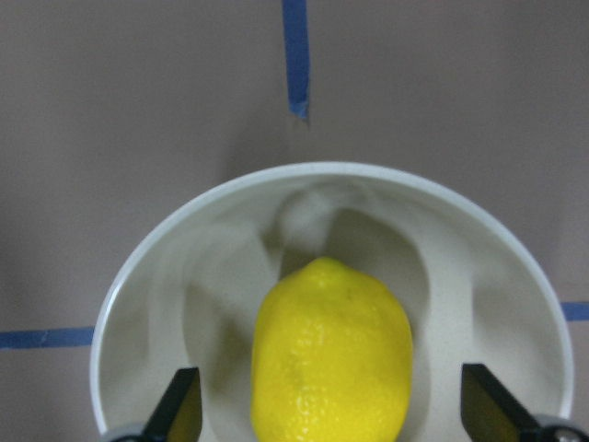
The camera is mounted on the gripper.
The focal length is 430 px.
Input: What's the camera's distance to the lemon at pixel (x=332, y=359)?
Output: 14.5cm.
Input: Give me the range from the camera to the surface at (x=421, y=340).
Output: 20.6cm.
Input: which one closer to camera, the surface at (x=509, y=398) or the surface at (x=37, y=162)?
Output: The surface at (x=509, y=398).
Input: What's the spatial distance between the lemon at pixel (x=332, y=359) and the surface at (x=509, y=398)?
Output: 5.4cm.
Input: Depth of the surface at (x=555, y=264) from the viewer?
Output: 19.4cm.
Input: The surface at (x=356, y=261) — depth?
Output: 19.8cm.
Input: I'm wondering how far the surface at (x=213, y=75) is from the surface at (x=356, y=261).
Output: 10.4cm.
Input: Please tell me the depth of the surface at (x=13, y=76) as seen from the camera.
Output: 18.8cm.
